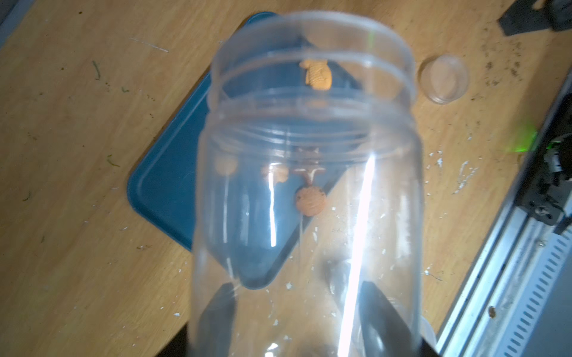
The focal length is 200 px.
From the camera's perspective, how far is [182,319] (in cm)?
26.3

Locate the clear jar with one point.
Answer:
[309,216]

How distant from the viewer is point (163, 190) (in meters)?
0.262

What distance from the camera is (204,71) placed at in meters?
0.275

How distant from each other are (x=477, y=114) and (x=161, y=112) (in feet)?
1.555

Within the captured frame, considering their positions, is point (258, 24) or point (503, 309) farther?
point (503, 309)

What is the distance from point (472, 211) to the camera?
31.5 cm

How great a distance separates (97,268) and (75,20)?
0.984 ft

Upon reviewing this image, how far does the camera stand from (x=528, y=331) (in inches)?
12.31

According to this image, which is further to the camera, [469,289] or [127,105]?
[469,289]

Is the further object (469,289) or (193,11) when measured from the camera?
(469,289)

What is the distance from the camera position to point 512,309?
312 millimetres

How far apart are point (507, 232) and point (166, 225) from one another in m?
0.508

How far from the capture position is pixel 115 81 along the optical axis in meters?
0.262

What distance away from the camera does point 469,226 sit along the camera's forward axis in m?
0.314

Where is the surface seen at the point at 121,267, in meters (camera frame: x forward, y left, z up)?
(0.257, 0.220, -0.104)

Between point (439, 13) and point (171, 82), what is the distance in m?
0.420

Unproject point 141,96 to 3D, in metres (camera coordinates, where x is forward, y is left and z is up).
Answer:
(0.265, 0.202, 0.105)
